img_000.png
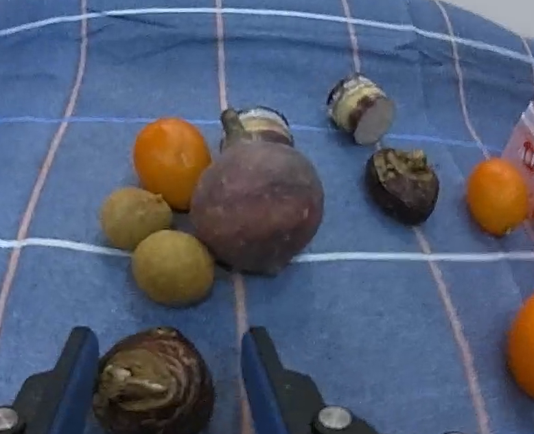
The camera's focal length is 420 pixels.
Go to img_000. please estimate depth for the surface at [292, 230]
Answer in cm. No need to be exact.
About 14 centimetres from the camera.
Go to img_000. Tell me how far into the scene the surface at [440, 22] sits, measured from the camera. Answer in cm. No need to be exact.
Depth: 28 centimetres.
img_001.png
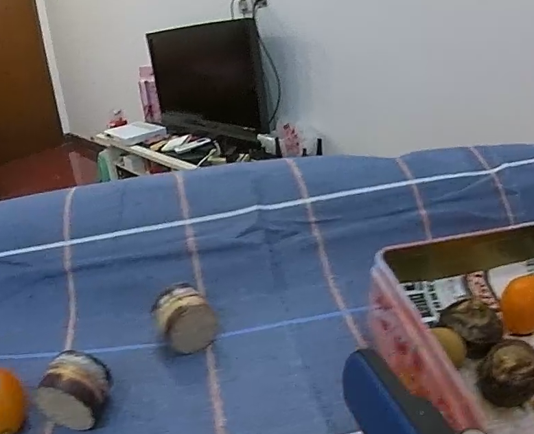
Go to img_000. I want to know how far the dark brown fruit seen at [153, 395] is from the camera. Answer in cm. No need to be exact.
The dark brown fruit seen at [153, 395] sits about 10 centimetres away.
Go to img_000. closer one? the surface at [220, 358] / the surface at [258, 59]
Should be the surface at [220, 358].
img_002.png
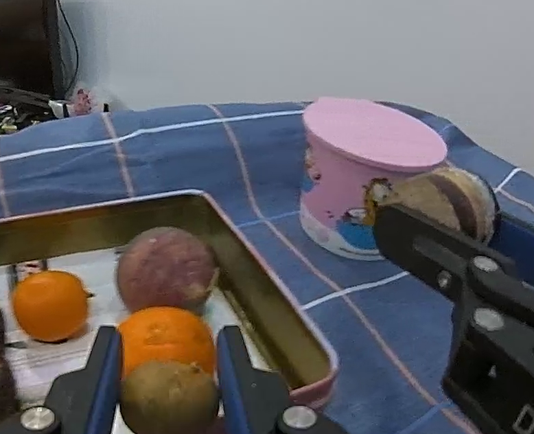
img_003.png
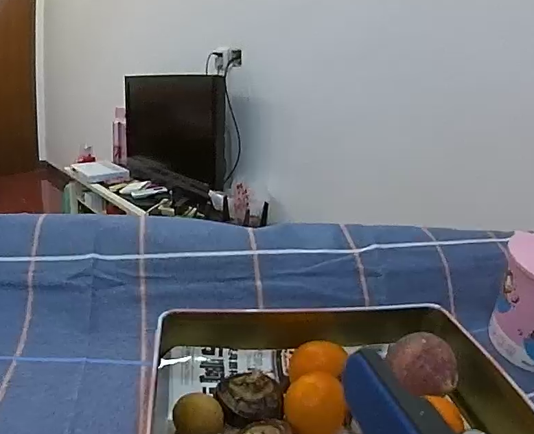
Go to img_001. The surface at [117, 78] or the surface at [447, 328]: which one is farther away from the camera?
My answer is the surface at [117, 78].
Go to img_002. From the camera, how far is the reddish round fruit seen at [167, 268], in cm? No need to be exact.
Roughly 19 centimetres from the viewpoint.
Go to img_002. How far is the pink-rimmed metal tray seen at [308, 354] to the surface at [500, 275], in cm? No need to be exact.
The distance is about 9 centimetres.
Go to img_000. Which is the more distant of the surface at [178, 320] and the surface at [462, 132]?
That's the surface at [462, 132].
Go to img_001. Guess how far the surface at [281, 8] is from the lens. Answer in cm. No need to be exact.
The depth is 146 centimetres.
